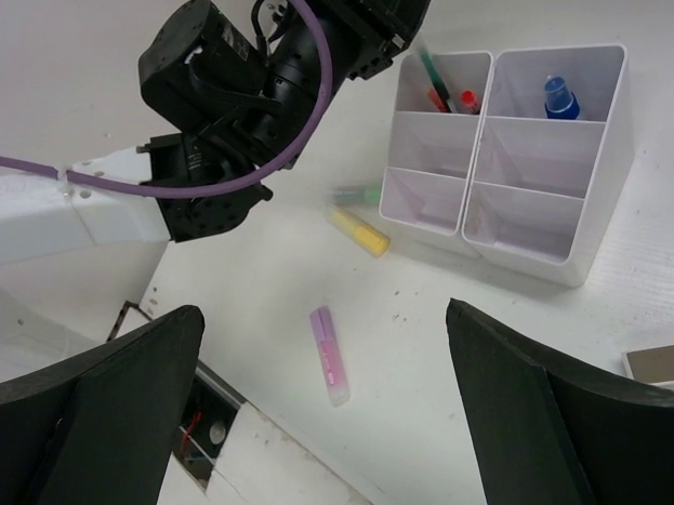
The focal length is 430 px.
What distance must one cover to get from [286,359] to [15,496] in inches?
19.48

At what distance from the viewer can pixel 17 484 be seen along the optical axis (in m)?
0.065

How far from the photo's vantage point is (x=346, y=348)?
0.500 meters

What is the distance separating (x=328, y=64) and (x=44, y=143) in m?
0.627

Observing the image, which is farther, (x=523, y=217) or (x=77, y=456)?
(x=523, y=217)

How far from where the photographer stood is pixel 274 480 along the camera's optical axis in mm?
497

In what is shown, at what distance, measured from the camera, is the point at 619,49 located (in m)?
0.288

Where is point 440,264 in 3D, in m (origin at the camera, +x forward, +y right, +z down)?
(0.464, 0.113, 0.013)

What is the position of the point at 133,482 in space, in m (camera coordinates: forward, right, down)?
(0.099, -0.048, 0.054)

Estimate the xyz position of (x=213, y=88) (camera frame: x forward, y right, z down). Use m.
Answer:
(0.256, -0.074, -0.099)

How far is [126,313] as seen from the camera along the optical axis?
841mm

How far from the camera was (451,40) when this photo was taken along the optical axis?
56.5 centimetres

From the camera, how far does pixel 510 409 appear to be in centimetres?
9.4

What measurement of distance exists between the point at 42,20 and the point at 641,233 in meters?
0.846

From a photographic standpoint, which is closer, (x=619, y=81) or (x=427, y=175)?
(x=619, y=81)

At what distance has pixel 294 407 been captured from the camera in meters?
0.517

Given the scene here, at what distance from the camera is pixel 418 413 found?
16.66 inches

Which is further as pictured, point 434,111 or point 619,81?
point 434,111

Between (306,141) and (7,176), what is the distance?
214 mm

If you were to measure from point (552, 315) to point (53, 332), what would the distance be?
497 mm

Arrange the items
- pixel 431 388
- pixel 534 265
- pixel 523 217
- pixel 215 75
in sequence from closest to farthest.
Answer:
pixel 215 75, pixel 534 265, pixel 523 217, pixel 431 388

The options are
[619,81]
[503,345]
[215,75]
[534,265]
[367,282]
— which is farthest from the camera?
[367,282]

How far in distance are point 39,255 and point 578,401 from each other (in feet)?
1.177
